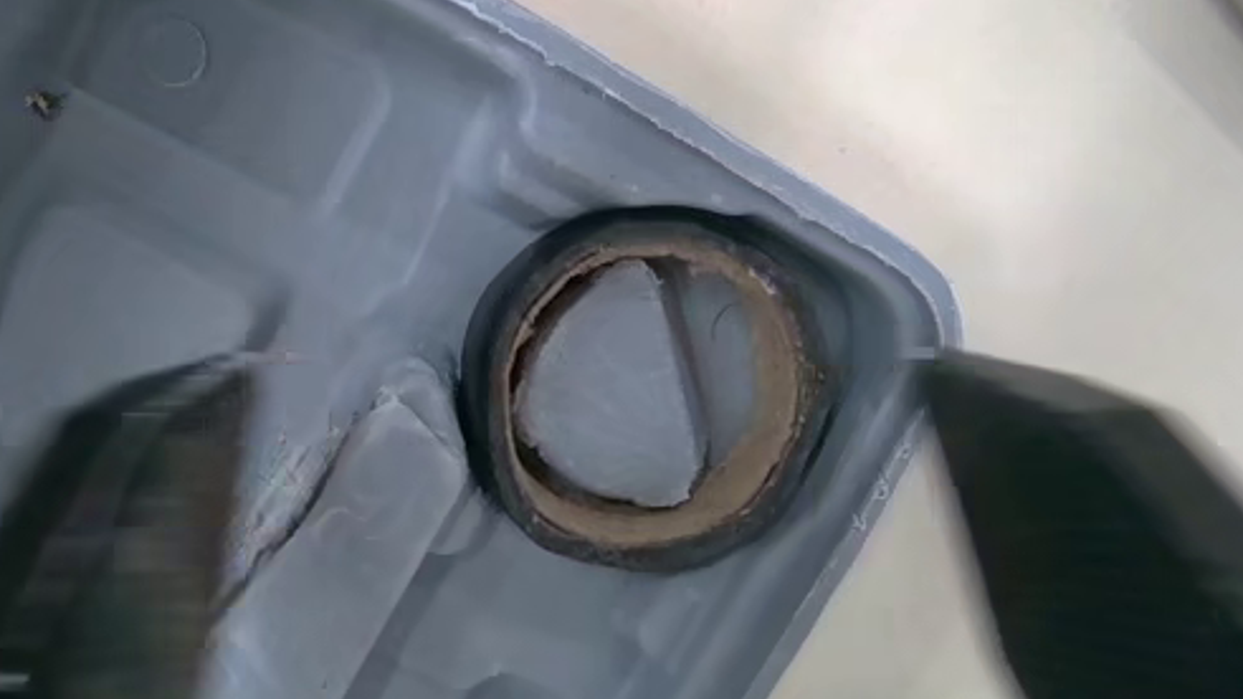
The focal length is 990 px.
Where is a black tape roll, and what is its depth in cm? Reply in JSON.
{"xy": [750, 487], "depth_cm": 11.6}
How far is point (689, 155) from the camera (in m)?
0.10
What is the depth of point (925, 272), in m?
0.10
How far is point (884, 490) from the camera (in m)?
0.11
